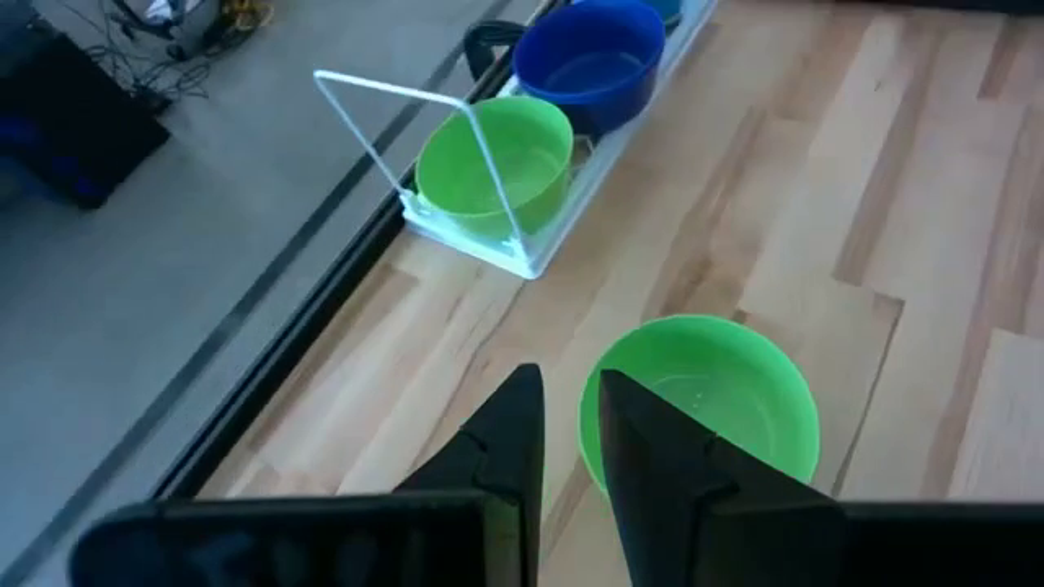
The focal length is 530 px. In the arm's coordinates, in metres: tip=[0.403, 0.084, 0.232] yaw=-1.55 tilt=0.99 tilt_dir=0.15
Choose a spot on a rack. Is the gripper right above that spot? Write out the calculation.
Rack: at (519, 253)
Going straight down, the gripper lands at: (629, 567)
Offset right in the picture ≈ -0.053 m
Offset up in the picture ≈ 0.200 m
Picture right, in the arm's axes = (cos(yaw), sin(yaw)) = (cos(-1.55), sin(-1.55)) = (0.021, -1.000)
Picture up, in the arm's axes = (-sin(yaw), cos(yaw)) = (1.000, 0.021)
Move = offset right × picture right + offset up × picture up = -0.053 × (0.021, -1.000) + 0.200 × (1.000, 0.021) = (0.199, 0.057) m
New position = tip + move = (0.403, 0.084) + (0.199, 0.057) = (0.602, 0.141) m
Distance to move = √(0.199² + 0.057²) = 0.207 m
Lined up (within 0.02 m)? 0.207 ≥ 0.02, so no
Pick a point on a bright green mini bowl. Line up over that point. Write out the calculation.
Bright green mini bowl: at (702, 359)
Going straight down, the gripper lands at: (629, 567)
Offset right in the picture ≈ 0.056 m
Offset up in the picture ≈ 0.105 m
Picture right, in the arm's axes = (cos(yaw), sin(yaw)) = (cos(-1.55), sin(-1.55)) = (0.021, -1.000)
Picture up, in the arm's axes = (-sin(yaw), cos(yaw)) = (1.000, 0.021)
Move = offset right × picture right + offset up × picture up = 0.056 × (0.021, -1.000) + 0.105 × (1.000, 0.021) = (0.106, -0.054) m
New position = tip + move = (0.403, 0.084) + (0.106, -0.054) = (0.509, 0.030) m
Distance to move = √(0.106² + (-0.054)²) = 0.119 m
Lined up before moving (within 0.02 m)? 0.119 ≥ 0.02, so no
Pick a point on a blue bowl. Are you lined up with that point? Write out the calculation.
Blue bowl: at (589, 51)
Going straight down, the gripper lands at: (629, 567)
Offset right in the picture ≈ 0.015 m, ignoring height (the point only appears left of the landing spot because of the viewpoint)
Offset up in the picture ≈ 0.397 m
Picture right, in the arm's axes = (cos(yaw), sin(yaw)) = (cos(-1.55), sin(-1.55)) = (0.021, -1.000)
Picture up, in the arm's axes = (-sin(yaw), cos(yaw)) = (1.000, 0.021)
Move = offset right × picture right + offset up × picture up = 0.015 × (0.021, -1.000) + 0.397 × (1.000, 0.021) = (0.397, -0.007) m
New position = tip + move = (0.403, 0.084) + (0.397, -0.007) = (0.800, 0.077) m
Distance to move = √(0.397² + (-0.007)²) = 0.397 m
Lined up (within 0.02 m)? 0.397 ≥ 0.02, so no
